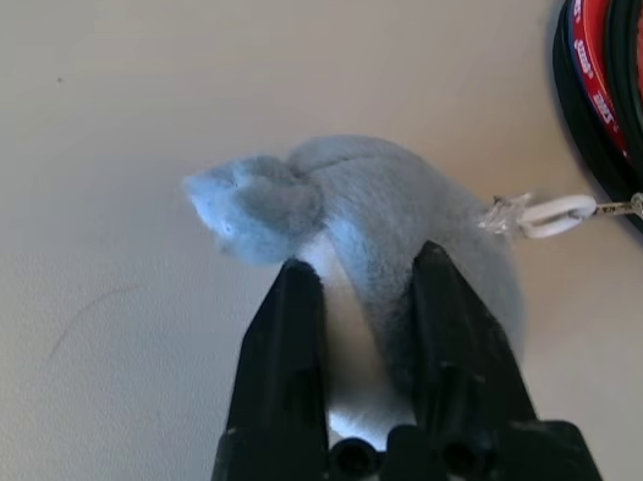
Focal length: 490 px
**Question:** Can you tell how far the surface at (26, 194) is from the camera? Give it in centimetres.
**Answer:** 13.7cm

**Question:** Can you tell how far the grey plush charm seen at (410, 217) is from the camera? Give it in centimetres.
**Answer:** 10.8cm

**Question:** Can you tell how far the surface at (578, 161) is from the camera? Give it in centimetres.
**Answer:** 18.8cm

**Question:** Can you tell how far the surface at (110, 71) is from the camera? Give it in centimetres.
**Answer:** 15.1cm

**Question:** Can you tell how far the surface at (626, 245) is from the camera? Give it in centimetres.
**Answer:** 18.3cm

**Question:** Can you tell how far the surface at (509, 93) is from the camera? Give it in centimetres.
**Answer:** 18.8cm

